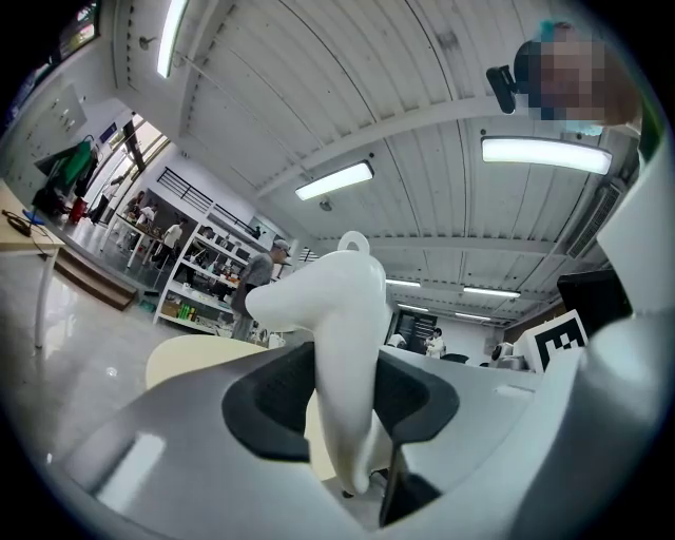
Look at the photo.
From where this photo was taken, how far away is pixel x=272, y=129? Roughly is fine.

Close to 1.6 m.

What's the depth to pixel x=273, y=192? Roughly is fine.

Maybe 2.9 m.

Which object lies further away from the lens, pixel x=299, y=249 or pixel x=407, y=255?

That would be pixel x=299, y=249.

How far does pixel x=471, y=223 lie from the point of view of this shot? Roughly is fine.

Its depth is about 1.8 m.

